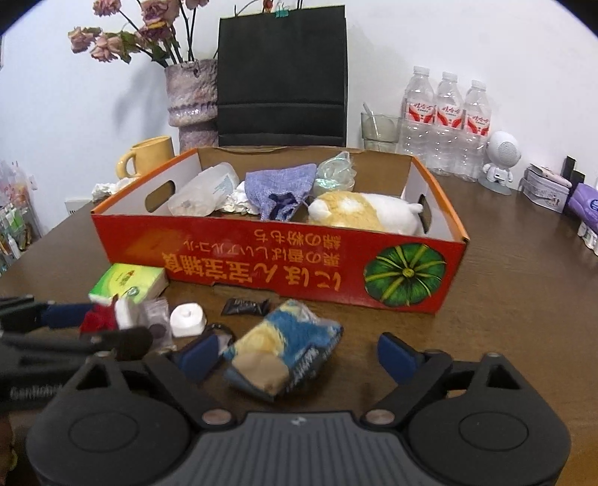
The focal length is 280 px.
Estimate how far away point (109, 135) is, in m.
0.695
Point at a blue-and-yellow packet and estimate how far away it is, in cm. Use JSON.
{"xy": [283, 351], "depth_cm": 15.9}
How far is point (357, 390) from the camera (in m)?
0.161
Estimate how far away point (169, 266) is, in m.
0.232
